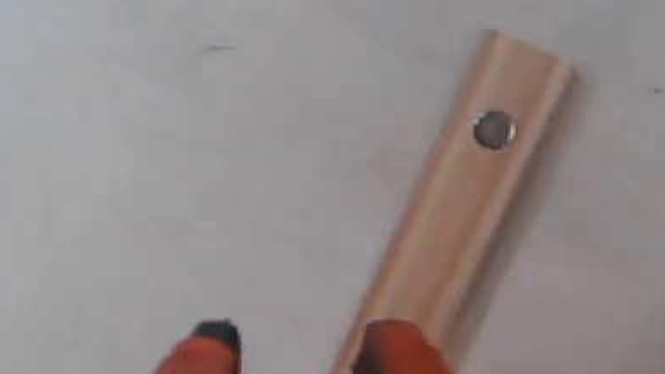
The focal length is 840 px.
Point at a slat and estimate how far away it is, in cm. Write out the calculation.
Position in the image: (446, 229)
Opposite edges: (380, 266), (461, 304)
Span in pixels = √((461 - 380)² + (304 - 266)²) = 89 px
True span ≈ 1.8 cm
Depth = focal length · true span / span in pixels = 840 · 1.8 / 89 = 17.0 cm
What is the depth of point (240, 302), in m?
0.178
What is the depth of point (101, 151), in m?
0.176
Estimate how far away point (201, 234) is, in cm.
17.7
